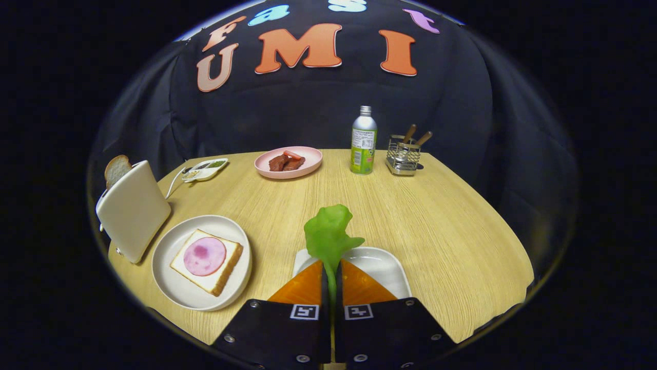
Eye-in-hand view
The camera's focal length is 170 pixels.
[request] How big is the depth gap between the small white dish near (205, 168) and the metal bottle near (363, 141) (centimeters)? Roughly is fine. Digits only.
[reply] 7
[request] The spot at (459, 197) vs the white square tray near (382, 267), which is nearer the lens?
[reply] white square tray near (382, 267)
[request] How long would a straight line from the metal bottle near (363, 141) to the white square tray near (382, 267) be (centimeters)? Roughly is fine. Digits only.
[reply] 32
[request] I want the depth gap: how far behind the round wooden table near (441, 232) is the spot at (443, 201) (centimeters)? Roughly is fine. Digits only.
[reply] 8
